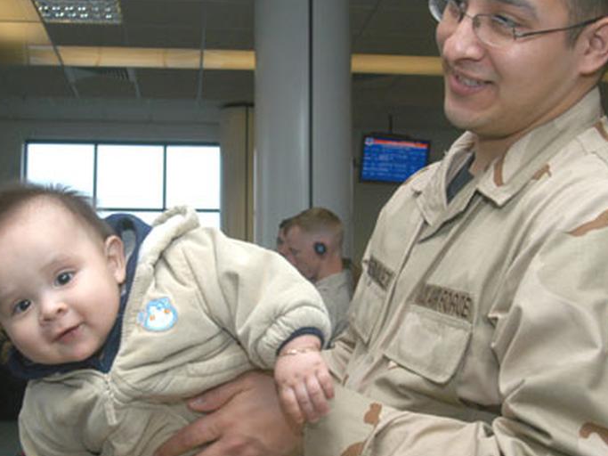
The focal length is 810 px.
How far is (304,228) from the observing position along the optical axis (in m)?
4.33

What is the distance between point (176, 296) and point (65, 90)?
933 cm

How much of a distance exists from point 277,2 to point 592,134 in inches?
200

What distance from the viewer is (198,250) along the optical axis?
56.1 inches

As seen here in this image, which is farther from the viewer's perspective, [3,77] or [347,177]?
[3,77]

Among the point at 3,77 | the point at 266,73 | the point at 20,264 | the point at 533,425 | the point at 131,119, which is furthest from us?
the point at 131,119

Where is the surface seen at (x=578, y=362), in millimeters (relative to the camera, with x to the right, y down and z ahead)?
(317, 155, 926)

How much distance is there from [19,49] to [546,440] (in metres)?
8.31

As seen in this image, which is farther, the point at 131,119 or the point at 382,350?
the point at 131,119

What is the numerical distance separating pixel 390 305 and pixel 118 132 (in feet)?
41.3

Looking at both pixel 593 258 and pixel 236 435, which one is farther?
pixel 236 435

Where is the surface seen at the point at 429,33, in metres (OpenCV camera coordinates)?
(1.18, -1.83, 7.55)

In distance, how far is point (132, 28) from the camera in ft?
24.6

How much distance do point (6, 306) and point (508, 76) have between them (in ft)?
2.90

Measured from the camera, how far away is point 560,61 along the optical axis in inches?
49.5

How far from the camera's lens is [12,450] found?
5.97 metres

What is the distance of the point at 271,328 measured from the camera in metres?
1.28

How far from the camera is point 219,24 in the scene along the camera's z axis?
23.9 ft

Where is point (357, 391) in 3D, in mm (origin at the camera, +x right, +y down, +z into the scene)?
(88, 269, 1327)

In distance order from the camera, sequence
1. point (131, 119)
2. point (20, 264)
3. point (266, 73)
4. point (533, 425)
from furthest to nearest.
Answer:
point (131, 119) → point (266, 73) → point (20, 264) → point (533, 425)

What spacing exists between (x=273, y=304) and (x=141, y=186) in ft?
41.6

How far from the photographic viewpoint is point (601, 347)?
925 millimetres

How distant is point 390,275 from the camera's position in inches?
57.2
